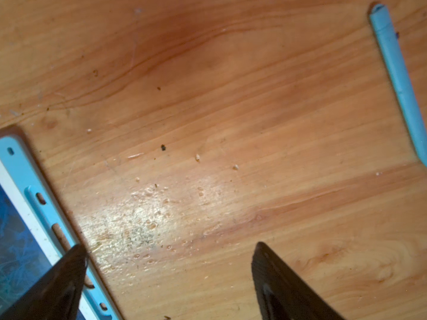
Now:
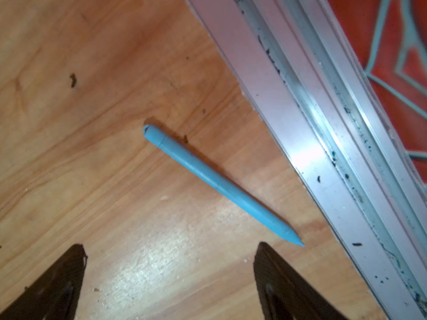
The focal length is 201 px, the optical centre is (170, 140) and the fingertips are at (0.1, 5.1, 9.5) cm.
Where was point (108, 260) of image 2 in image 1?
[263, 139]
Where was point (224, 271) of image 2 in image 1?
[356, 179]
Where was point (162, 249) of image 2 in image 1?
[318, 141]
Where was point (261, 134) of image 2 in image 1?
out of view
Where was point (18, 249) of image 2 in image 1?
[178, 98]
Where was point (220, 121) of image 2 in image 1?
out of view
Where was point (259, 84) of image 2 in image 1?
out of view
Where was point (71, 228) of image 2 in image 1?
[246, 91]
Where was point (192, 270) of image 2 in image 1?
[332, 170]
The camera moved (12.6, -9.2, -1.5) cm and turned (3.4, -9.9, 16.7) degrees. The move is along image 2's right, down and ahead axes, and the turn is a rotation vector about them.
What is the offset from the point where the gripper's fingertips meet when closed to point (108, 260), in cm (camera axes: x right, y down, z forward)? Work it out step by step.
Same point in image 1: (263, 139)
Lens distortion: small
Corrected for the turn = (263, 139) rotated by (-3.4, 9.9, -16.7) degrees = (305, 117)
Shift in x = 305 − 108 = 197 px
Pixels from centre = 305 − 170 = 135 px
Depth = (focal length × move right − pixels from centre × move ahead) ÷ shift = (201 × 12.6 − 135 × (-1.5)) ÷ 197 = (2532.6 − (-202.5)) ÷ 197 = 2735.1 ÷ 197 = 13.9 cm
Right of the camera ≈ -4.3 cm
Down from the camera ≈ 7.7 cm
From the fingertips = (right, down, depth) − fingertips = (-4.3, 7.7, 13.9) − (0.1, 5.1, 9.5) = (-4.4, 2.6, 4.4) cm
Is that point where the fingertips would close? no
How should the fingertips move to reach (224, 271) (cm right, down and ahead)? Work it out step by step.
Same point in image 1: (356, 179)
Lens distortion: small
Corrected for the turn = (356, 179) rotated by (-3.4, 9.9, -16.7) degrees = (441, 128)
Shift in x = 441 − 224 = 217 px
Pixels from centre = 441 − 170 = 271 px
Depth = (focal length × move right − pixels from centre × move ahead) ÷ shift = (201 × 12.6 − 271 × (-1.5)) ÷ 217 = (2532.6 − (-406.5)) ÷ 217 = 2939.1 ÷ 217 = 13.5 cm
Right of the camera ≈ 3.6 cm
Down from the camera ≈ 8.2 cm
From the fingertips = (right, down, depth) − fingertips = (3.6, 8.2, 13.5) − (0.1, 5.1, 9.5) = (3.5, 3.1, 4.0) cm
Is that point where the fingertips would close? no
